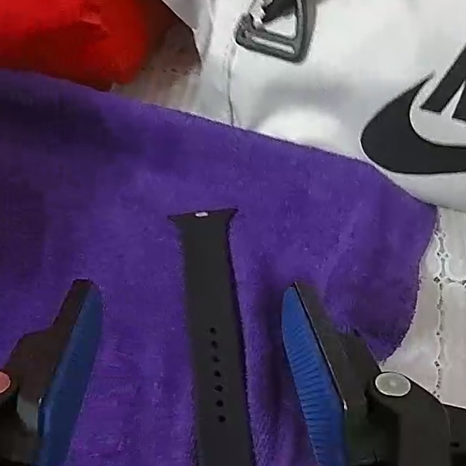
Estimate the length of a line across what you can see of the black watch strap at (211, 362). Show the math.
Actual size ≈ 2.2 cm
Edges: (190, 364), (244, 359)
Size in the image = √((244 - 190)² + (364 - 359)²) = 54 px
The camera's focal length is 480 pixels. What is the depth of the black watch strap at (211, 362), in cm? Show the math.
Distance from the camera = focal length · actual size / size in the image = 480 · 2.2 / 54 = 19.6 cm
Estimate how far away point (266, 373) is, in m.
0.174
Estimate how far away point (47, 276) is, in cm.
21.1
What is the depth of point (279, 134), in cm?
21.5
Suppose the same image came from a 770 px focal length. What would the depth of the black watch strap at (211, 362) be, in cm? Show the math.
Distance from the camera = focal length · actual size / size in the image = 770 · 2.2 / 54 = 31.4 cm
